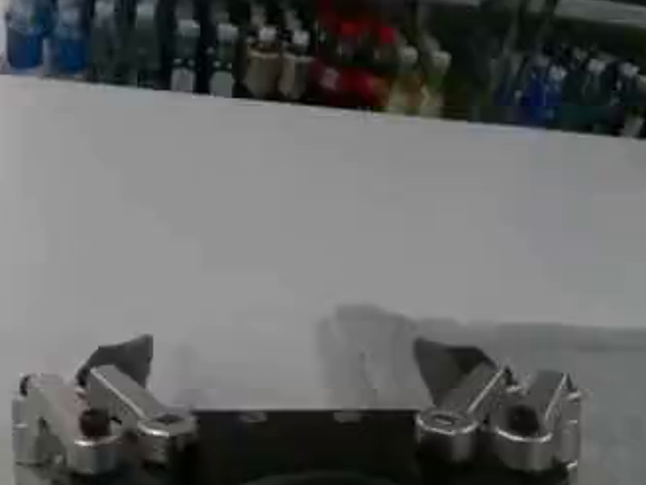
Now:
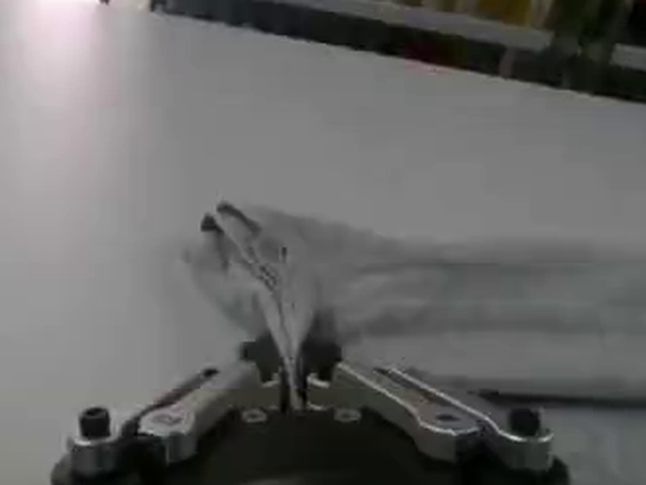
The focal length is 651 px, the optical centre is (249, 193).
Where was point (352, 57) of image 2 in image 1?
[394, 135]
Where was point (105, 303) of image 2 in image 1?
out of view
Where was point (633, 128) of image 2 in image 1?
out of view
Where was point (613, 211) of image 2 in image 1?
out of view
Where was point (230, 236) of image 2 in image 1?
out of view
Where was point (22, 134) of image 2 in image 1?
out of view
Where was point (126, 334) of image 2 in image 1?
out of view
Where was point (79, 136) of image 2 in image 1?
out of view
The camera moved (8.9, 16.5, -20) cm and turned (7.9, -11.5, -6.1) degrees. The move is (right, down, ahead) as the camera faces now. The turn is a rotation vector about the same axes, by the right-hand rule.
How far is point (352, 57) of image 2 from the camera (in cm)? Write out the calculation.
In image 1: (394, 135)
Lens distortion: small
With the camera's turn undone = (394, 135) rotated by (-7.9, 11.5, 6.1) degrees = (540, 248)
Shift in y = 248 − 57 = 191 px
Pixels from centre = 248 − 193 = 55 px
Depth = (focal length × move down − pixels from centre × move ahead) ÷ shift = (651 × 16.5 − 55 × (-20)) ÷ 191 = (10741.5 − (-1100)) ÷ 191 = 11841.5 ÷ 191 = 62.0 cm
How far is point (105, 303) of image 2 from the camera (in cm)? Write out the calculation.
In image 1: out of view, so can't triangulate
Estimated depth ≈ 24.6 cm
